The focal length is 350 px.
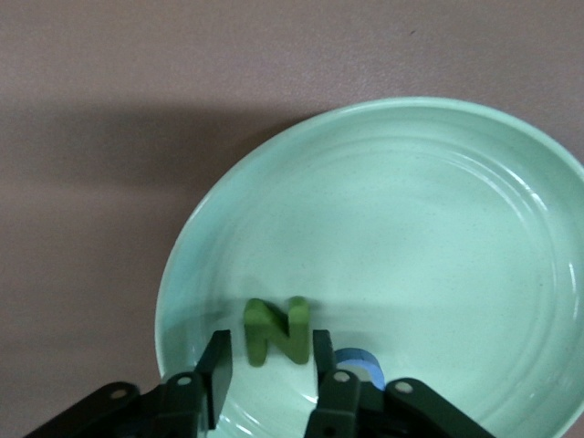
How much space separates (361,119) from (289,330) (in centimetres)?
9.7

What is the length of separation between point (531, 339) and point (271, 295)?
12.9 cm

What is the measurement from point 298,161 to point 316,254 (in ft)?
0.140

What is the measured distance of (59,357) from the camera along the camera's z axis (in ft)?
0.560

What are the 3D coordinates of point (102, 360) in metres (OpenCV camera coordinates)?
(-0.094, 0.069, 0.172)

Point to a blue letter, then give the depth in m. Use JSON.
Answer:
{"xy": [361, 365], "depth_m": 0.167}

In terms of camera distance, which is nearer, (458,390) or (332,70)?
(332,70)

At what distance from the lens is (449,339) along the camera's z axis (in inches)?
6.80

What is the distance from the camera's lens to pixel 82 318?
0.166 m

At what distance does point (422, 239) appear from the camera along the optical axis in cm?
15.9

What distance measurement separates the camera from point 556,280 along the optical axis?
16.0cm

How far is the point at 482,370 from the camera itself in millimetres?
177

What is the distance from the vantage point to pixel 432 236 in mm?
158

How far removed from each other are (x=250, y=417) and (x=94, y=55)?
0.572ft

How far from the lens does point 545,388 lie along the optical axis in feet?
0.559

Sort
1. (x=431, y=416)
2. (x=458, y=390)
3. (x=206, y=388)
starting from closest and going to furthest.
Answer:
(x=431, y=416), (x=206, y=388), (x=458, y=390)

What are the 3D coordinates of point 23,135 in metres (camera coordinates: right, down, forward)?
(-0.110, -0.035, 0.142)

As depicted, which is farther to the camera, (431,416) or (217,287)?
(217,287)
